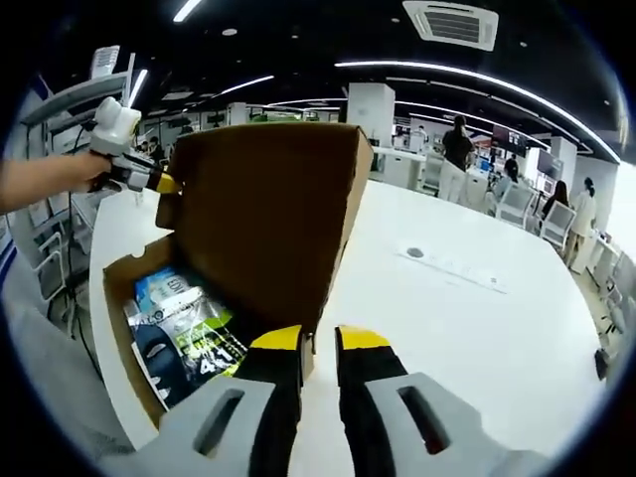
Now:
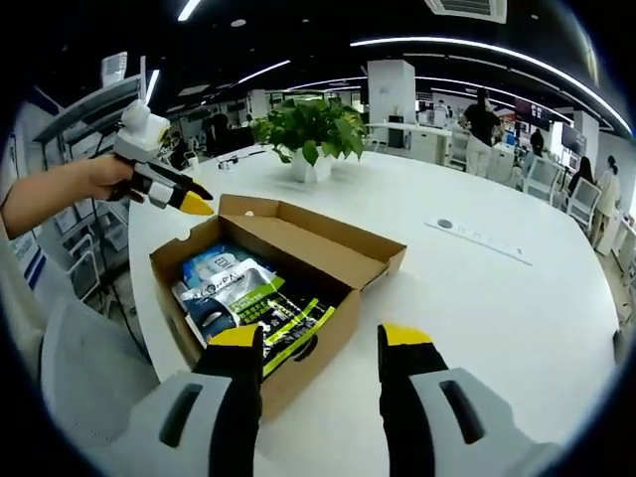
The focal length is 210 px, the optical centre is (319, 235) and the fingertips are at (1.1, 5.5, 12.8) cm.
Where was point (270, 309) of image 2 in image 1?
[215, 346]
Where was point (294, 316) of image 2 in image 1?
[241, 357]
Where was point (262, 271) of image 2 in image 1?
[211, 302]
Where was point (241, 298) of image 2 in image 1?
[187, 330]
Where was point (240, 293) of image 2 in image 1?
[187, 324]
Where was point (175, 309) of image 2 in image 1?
[123, 333]
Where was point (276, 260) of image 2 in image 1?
[226, 291]
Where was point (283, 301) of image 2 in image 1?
[230, 339]
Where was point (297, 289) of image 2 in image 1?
[246, 326]
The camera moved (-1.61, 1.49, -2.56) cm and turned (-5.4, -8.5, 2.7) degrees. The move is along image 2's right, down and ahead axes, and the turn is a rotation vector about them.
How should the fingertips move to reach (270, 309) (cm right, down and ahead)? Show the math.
Same point in image 1: (215, 346)
Lens distortion: too large to triangulate
Depth ≈ 20.9 cm
Right of the camera ≈ -5.2 cm
Down from the camera ≈ 7.9 cm
Offset = (right, down, depth) - fingertips = (-5.2, 7.9, 20.9) - (1.1, 5.5, 12.8) = (-6.3, 2.4, 8.1) cm
Between the fingers? no
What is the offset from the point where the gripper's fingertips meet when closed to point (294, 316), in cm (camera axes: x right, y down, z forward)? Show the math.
Same point in image 1: (241, 357)
Lens distortion: too large to triangulate
Depth ≈ 20.1 cm
Right of the camera ≈ -2.5 cm
Down from the camera ≈ 8.3 cm
Offset = (right, down, depth) - fingertips = (-2.5, 8.3, 20.1) - (1.1, 5.5, 12.8) = (-3.6, 2.8, 7.3) cm
Between the fingers? no
